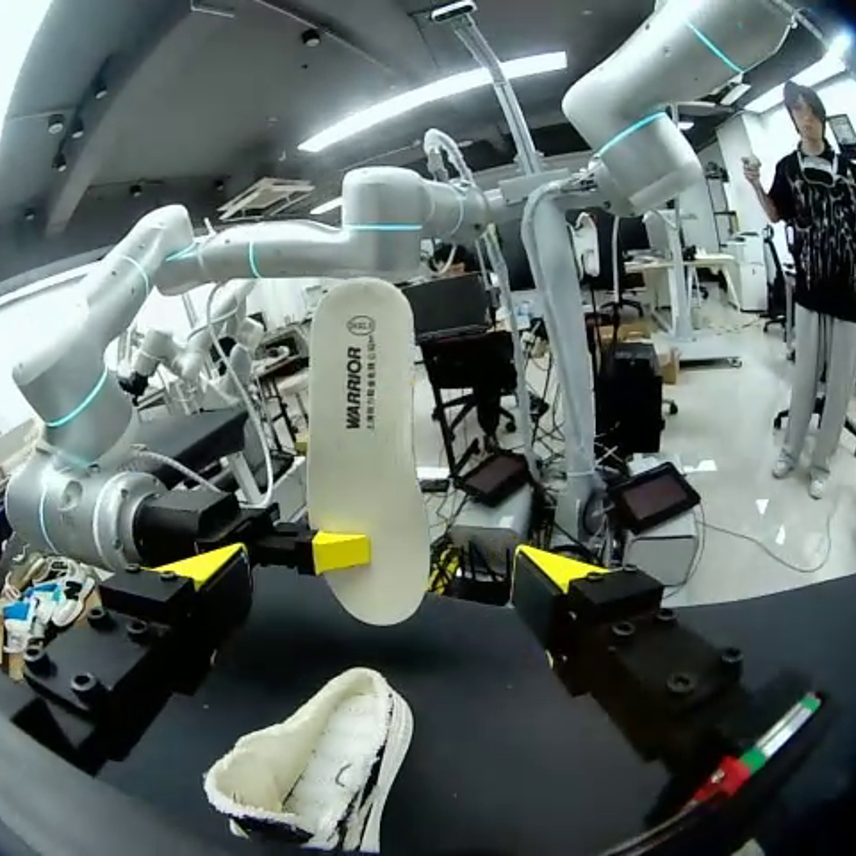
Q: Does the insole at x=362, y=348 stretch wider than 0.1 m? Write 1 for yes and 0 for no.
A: 0
